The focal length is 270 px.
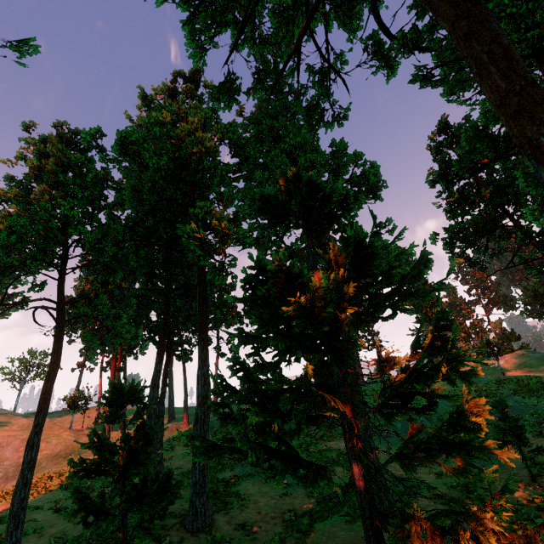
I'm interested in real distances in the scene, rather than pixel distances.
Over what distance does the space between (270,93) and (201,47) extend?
12.0 ft

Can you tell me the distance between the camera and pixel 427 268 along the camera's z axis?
6055 mm

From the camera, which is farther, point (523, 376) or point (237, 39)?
point (523, 376)

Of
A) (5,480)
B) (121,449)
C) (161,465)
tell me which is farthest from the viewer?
(5,480)

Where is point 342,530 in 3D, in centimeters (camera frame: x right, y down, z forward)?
(251, 927, 974)

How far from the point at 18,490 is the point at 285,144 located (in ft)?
65.3

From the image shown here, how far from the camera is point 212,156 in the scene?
625 inches

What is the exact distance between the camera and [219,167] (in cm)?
1567

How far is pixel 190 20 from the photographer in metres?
10.3

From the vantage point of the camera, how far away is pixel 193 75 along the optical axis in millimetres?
22016

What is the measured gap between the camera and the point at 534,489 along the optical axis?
40.5ft

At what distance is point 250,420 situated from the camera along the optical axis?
371 centimetres

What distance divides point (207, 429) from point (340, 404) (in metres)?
10.3

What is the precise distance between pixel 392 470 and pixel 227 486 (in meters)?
9.76

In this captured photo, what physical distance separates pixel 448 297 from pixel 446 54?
231ft

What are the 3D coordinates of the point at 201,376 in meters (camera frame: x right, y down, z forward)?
(-3.59, 5.33, 13.92)

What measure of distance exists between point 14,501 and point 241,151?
64.3ft

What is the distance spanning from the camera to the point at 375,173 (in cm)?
1425

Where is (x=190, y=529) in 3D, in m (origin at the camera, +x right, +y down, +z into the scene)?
(-3.36, 10.64, 11.26)

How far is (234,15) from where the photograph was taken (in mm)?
11352

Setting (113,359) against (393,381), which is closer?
(393,381)

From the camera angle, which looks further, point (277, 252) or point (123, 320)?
point (123, 320)

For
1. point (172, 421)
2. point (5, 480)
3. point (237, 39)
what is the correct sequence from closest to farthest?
point (237, 39), point (5, 480), point (172, 421)
